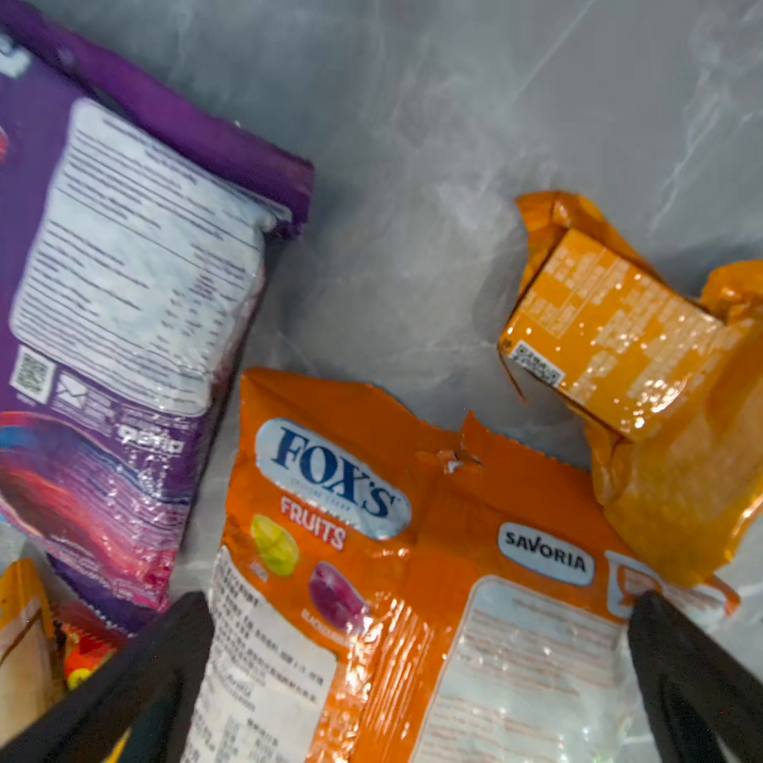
Operator: If you ran np.fliplr on the photo, which side would the bag near 96,208 appear on, left or right?
Robot: right
Operator: Would turning the camera to the right make the bag near 96,208 drift toward the edge of the frame?
Robot: yes
